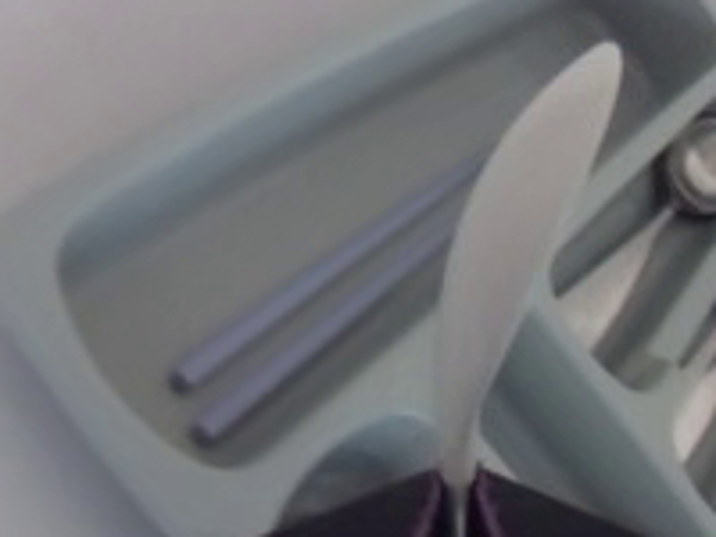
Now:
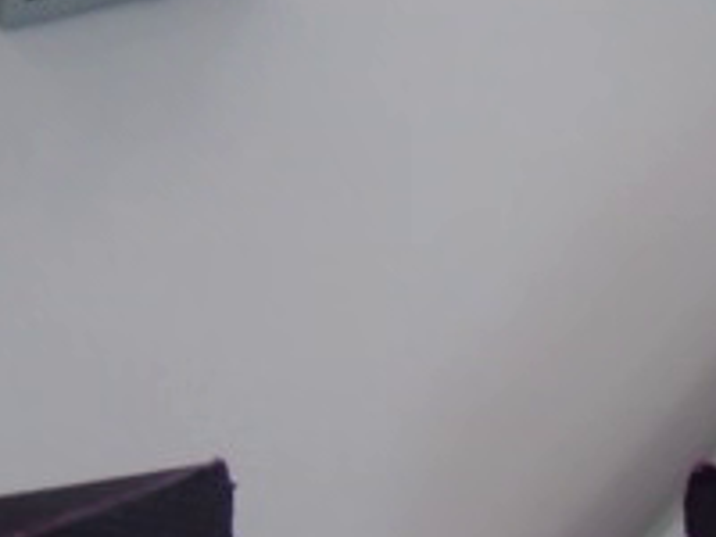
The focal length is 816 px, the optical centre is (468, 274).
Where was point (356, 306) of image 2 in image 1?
out of view
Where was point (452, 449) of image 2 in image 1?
[15, 43]
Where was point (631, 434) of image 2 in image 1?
[259, 65]
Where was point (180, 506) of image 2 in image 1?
on the gripper
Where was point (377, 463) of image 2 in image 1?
out of view
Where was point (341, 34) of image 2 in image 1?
out of view
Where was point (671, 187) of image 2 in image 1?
out of view
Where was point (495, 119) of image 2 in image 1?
out of view
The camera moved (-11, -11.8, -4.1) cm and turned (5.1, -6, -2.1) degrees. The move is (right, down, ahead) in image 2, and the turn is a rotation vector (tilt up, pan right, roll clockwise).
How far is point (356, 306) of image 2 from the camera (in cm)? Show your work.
Same point in image 1: out of view, so can't triangulate
Estimated depth: about 28.7 cm
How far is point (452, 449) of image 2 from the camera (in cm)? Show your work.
Same point in image 1: (15, 43)
Lens distortion: too large to triangulate
Estimated depth: about 28.0 cm
